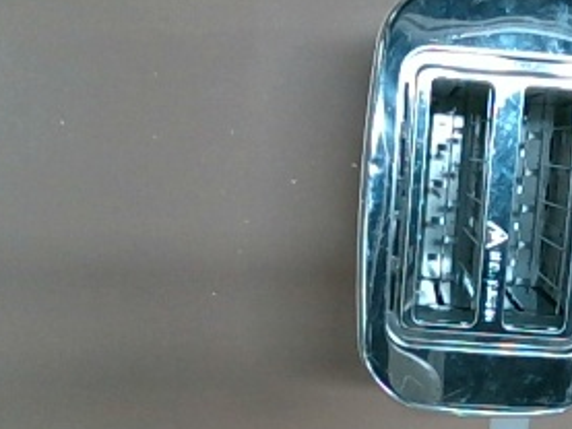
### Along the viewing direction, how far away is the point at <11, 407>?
68.4 cm

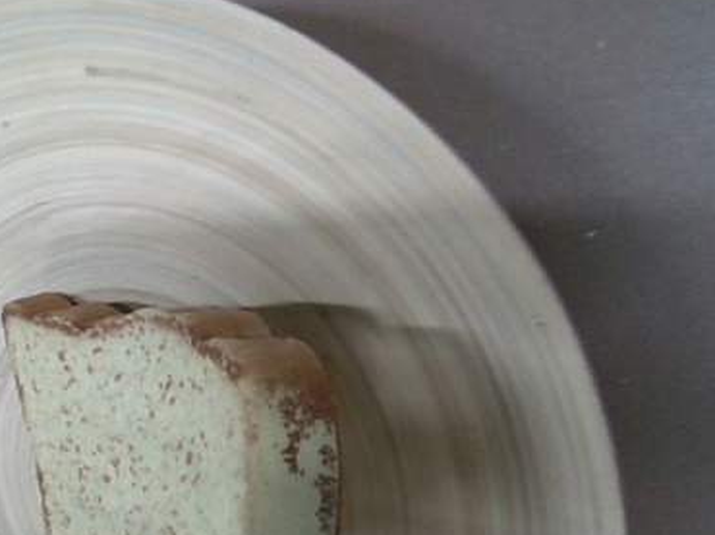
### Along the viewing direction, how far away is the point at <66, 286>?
23.5 cm

